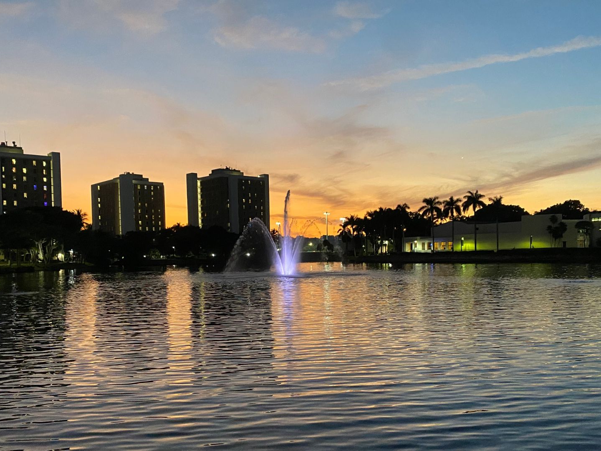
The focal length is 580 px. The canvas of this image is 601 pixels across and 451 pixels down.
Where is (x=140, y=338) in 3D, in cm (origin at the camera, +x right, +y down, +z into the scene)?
(-540, 380, 1942)

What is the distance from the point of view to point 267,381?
12.6 metres

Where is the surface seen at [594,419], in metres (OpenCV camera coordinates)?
(4.86, 3.21, 9.56)

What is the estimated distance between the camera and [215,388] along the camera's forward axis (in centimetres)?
1202

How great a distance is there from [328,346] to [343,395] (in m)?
5.83

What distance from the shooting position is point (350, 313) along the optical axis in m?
25.8

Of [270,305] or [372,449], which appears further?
[270,305]

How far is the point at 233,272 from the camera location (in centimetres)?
7650

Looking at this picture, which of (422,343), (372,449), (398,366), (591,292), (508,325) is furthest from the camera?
(591,292)

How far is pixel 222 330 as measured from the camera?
2084cm

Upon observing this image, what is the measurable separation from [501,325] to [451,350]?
5825 mm

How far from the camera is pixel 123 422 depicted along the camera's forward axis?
9.66 metres

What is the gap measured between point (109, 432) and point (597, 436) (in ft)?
24.6

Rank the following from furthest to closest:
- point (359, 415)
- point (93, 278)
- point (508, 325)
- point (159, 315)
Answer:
point (93, 278) > point (159, 315) > point (508, 325) > point (359, 415)

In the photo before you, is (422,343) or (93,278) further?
(93,278)

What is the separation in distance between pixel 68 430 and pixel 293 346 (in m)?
8.58

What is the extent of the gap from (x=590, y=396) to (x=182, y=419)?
762cm

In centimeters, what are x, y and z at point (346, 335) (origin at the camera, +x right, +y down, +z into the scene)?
(152, 366, 1923)

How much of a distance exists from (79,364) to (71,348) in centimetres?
286

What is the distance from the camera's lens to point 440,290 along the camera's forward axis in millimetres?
39804

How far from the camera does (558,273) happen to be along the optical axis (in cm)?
5911

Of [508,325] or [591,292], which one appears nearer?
[508,325]

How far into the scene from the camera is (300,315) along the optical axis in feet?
82.8
